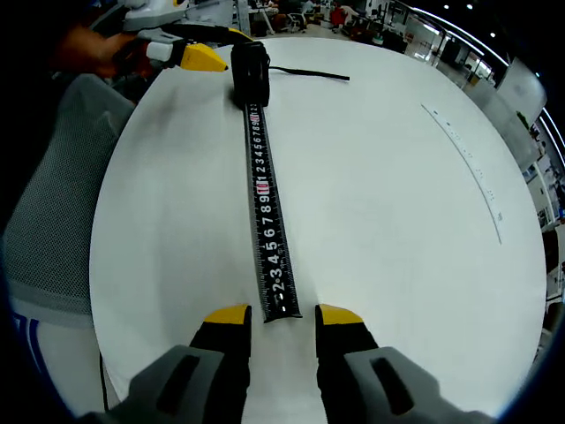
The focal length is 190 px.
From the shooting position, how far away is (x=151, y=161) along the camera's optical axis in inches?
7.34

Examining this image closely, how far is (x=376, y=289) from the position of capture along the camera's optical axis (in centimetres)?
13.1

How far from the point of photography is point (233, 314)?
0.294 ft

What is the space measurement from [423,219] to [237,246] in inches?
7.16

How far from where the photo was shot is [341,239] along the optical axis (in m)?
0.147

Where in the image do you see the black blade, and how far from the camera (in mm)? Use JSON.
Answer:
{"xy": [266, 195], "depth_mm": 153}

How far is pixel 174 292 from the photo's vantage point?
0.130 m

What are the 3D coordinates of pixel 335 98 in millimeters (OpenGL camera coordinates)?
(73, 174, -223)

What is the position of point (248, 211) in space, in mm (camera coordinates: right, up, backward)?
(-31, 6, -158)

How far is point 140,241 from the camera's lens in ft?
0.482

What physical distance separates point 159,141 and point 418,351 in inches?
15.21

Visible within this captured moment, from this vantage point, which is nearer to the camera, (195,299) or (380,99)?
(195,299)

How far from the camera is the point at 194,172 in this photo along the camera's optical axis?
175mm

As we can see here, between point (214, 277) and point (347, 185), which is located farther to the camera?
point (347, 185)

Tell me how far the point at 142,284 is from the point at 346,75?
1.437 feet

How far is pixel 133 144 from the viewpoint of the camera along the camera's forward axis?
0.204 m

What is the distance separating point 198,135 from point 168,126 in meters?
0.073

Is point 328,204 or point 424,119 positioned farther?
point 424,119
